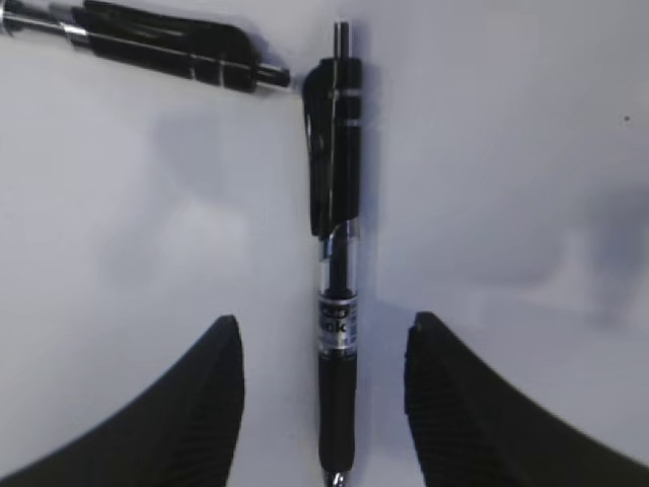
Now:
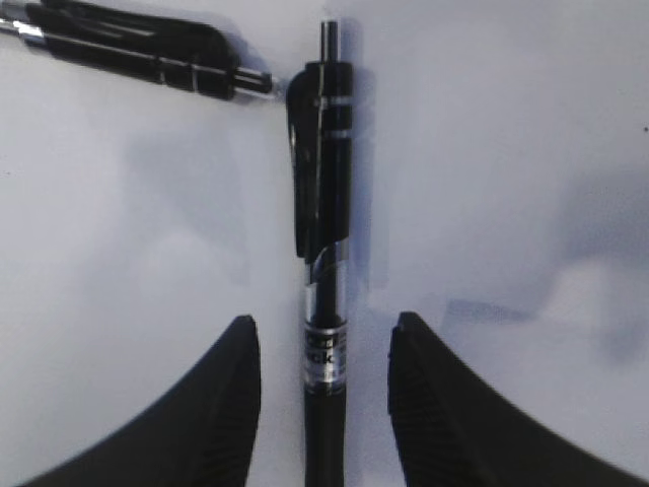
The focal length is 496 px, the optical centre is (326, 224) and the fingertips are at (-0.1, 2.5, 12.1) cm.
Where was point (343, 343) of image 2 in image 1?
[354, 314]
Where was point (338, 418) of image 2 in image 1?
[349, 383]
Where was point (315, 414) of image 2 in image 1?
[329, 379]
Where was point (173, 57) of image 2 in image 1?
[203, 54]
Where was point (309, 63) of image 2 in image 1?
[324, 59]
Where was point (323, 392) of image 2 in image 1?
[337, 358]
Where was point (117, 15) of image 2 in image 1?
[149, 17]
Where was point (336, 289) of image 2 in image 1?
[347, 264]
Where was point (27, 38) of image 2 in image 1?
[73, 37]
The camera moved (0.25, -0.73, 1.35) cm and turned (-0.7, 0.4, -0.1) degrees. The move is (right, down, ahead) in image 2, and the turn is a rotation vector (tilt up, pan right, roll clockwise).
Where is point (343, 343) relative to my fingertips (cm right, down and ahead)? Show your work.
Match in image 1: (354, 314)
Lens distortion: small
Corrected for the turn = (354, 314) rotated by (0.7, -0.4, 0.1) degrees = (350, 308)
Parallax in y = 308 - 343 = -35 px
Pixels from centre = 308 - 224 = 84 px
Depth = (focal length * move down - pixels from centre * move ahead) / parallax = (496 * (-0.73) - 84 * 1.35) / (-35) = (-362.08 - 113.4) / (-35) = -475.48 / (-35) = 13.6 cm
Right of the camera = (x - centre x) * depth / focal length = (343 - 326) * 13.6 / 496 = 0.5 cm
Down from the camera = (y - centre y) * depth / focal length = (343 - 224) * 13.6 / 496 = 3.3 cm
Offset = (right, down, depth) - fingertips = (0.5, 3.3, 13.6) - (-0.1, 2.5, 12.1) = (0.6, 0.8, 1.5) cm
Is that point where the fingertips would close? maybe
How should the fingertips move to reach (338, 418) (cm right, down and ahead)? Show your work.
Match in image 1: (349, 383)
Lens distortion: small
Corrected for the turn = (349, 383) rotated by (0.7, -0.4, 0.1) degrees = (345, 376)
Parallax in y = 376 - 418 = -42 px
Pixels from centre = 376 - 224 = 152 px
Depth = (focal length * move down - pixels from centre * move ahead) / parallax = (496 * (-0.73) - 152 * 1.35) / (-42) = (-362.08 - 205.2) / (-42) = -567.28 / (-42) = 13.5 cm
Right of the camera = (x - centre x) * depth / focal length = (338 - 326) * 13.5 / 496 = 0.3 cm
Down from the camera = (y - centre y) * depth / focal length = (418 - 224) * 13.5 / 496 = 5.3 cm
Offset = (right, down, depth) - fingertips = (0.3, 5.3, 13.5) - (-0.1, 2.5, 12.1) = (0.4, 2.8, 1.4) cm
Is that point where the fingertips would close? no
